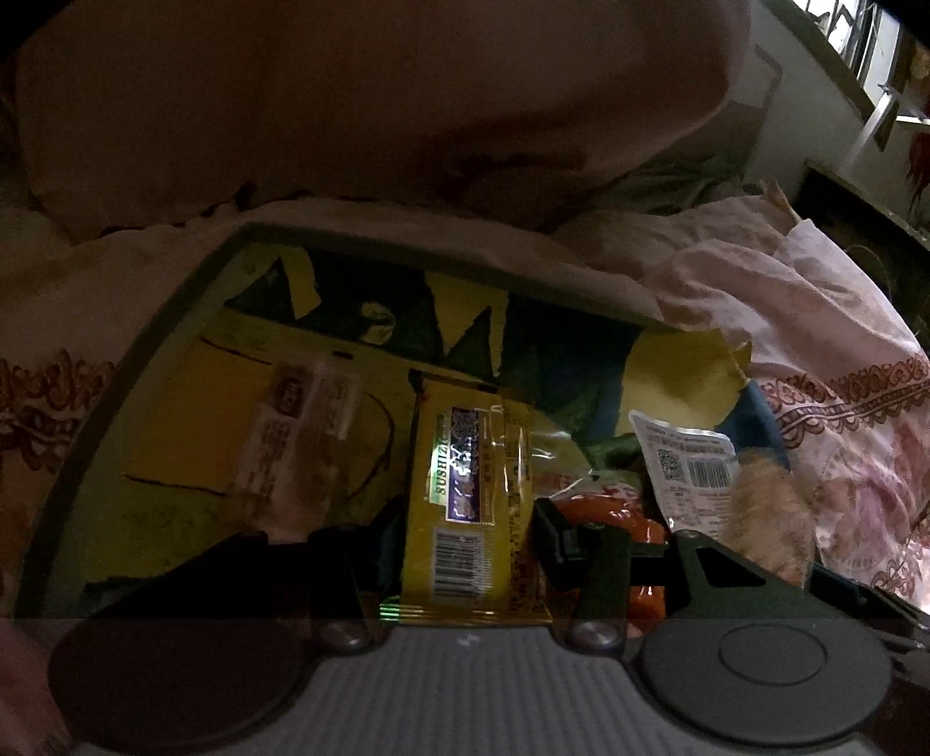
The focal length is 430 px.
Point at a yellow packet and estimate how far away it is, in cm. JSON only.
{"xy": [469, 565], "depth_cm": 12.0}
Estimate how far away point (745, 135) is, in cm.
55.4
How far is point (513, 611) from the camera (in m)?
0.115
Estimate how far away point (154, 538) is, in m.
0.129
